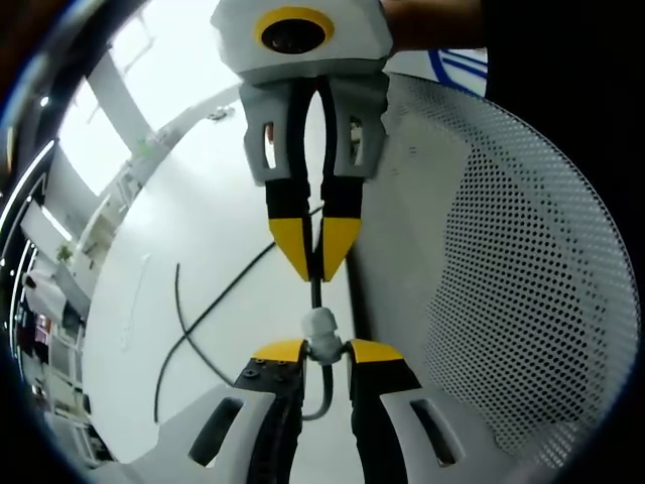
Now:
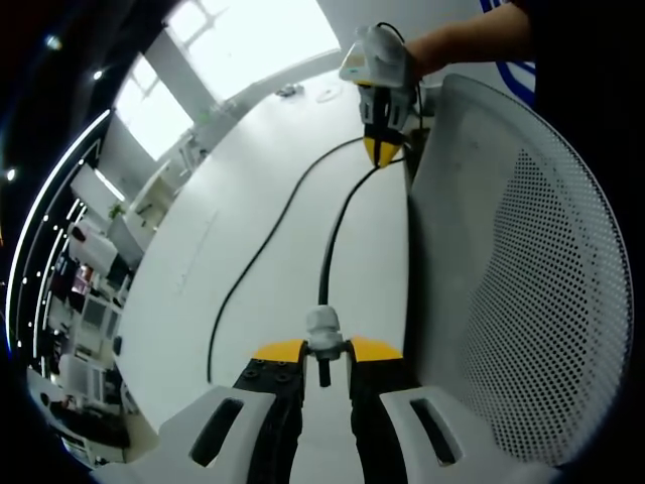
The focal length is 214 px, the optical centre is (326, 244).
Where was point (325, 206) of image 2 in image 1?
[255, 240]
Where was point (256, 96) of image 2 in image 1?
[189, 122]
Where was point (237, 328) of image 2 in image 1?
[187, 386]
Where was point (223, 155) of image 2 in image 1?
[157, 187]
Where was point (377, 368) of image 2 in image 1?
on the gripper
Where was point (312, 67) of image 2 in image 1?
hidden
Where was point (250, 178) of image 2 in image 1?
[180, 214]
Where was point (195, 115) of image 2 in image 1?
[132, 145]
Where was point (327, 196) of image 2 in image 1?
[257, 228]
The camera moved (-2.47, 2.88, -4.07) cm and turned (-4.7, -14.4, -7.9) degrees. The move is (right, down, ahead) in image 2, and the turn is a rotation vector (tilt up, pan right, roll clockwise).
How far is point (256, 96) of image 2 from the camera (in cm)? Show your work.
Match in image 1: (189, 122)
Lens distortion: too large to triangulate
Estimated depth ≈ 186.5 cm
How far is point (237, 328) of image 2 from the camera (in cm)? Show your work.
Match in image 1: (187, 386)
Lens distortion: too large to triangulate
Estimated depth ≈ 35.3 cm
